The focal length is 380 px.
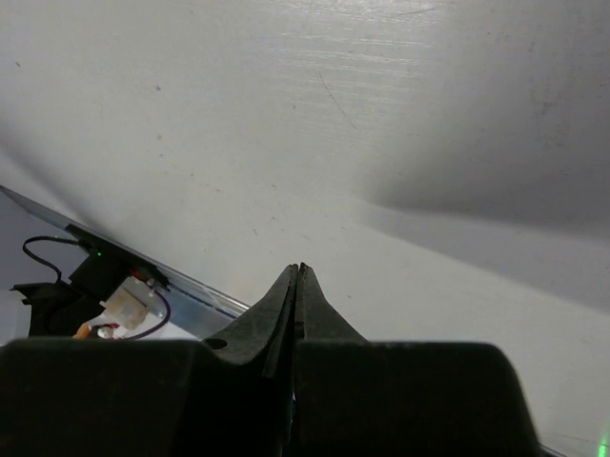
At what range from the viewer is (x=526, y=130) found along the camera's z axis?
0.314 ft

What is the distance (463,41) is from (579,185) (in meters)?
0.05

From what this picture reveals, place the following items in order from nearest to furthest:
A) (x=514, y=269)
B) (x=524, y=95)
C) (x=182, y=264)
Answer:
(x=524, y=95), (x=514, y=269), (x=182, y=264)

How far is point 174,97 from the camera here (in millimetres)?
165

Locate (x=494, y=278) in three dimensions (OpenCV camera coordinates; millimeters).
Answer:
(74, 21, 153)

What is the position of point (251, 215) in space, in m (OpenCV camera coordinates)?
(-0.037, -0.007, 0.225)

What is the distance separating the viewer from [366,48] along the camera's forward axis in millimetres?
100

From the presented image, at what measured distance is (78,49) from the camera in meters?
0.17

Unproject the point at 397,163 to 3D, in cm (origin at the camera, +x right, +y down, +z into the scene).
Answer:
(2.9, -2.2, 12.9)

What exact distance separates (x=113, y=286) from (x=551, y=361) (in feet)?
1.79

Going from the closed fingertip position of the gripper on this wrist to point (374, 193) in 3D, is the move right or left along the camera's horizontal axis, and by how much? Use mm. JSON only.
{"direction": "right", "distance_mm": 30}

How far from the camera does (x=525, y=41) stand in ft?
0.26

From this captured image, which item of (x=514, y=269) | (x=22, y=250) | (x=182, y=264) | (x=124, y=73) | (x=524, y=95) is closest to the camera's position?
(x=524, y=95)

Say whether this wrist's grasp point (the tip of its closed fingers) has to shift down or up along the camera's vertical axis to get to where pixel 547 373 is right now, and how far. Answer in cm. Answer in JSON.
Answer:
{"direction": "down", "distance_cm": 5.9}

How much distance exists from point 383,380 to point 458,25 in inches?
3.28

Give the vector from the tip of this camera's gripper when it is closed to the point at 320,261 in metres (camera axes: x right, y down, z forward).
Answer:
(0.010, 0.002, 0.076)

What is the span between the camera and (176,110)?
0.570 feet

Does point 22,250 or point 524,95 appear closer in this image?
point 524,95

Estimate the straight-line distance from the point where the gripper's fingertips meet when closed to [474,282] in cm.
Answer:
7.7

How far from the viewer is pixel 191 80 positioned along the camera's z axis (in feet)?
0.49

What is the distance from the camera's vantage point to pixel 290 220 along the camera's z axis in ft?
0.67

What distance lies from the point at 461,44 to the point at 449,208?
0.06 meters

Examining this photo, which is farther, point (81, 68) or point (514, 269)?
point (81, 68)

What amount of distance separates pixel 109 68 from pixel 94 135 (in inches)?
3.59

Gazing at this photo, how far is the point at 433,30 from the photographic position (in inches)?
3.45

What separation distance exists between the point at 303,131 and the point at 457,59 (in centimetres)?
6.4
